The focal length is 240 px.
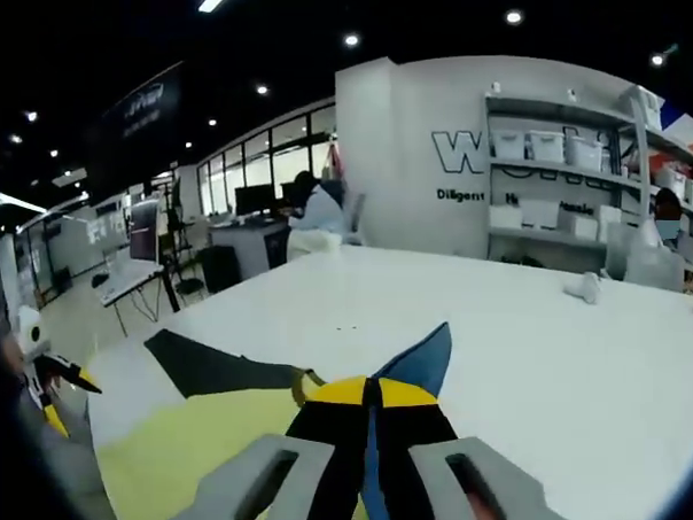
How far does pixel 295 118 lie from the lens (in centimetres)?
370.5

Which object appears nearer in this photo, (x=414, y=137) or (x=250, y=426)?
(x=250, y=426)

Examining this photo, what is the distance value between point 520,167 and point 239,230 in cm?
292.7

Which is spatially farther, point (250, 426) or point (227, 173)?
point (227, 173)

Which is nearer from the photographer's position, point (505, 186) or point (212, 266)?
point (505, 186)

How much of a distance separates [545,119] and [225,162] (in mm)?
6304

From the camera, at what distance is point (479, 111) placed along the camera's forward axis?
6.123ft

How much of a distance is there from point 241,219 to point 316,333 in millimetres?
2522

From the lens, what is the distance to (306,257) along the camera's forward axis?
3.412 feet

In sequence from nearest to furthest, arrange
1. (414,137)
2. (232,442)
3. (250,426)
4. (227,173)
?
(232,442)
(250,426)
(414,137)
(227,173)

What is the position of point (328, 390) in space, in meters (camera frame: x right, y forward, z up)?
(-0.008, 0.089, -0.053)

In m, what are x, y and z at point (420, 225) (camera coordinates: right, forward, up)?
(0.810, 2.575, 0.382)

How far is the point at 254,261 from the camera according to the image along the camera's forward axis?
7.878ft

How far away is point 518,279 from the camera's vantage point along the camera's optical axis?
24.95 inches

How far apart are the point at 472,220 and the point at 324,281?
6.771 feet

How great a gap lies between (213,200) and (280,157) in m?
2.841

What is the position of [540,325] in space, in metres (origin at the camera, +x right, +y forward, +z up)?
(0.427, 0.396, -0.143)

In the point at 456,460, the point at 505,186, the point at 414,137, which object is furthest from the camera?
the point at 414,137

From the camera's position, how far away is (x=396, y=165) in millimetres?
2410

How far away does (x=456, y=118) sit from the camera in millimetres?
2028

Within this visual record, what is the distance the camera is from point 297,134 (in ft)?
12.528

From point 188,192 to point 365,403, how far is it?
7.168 metres

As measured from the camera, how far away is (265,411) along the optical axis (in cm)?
29.1
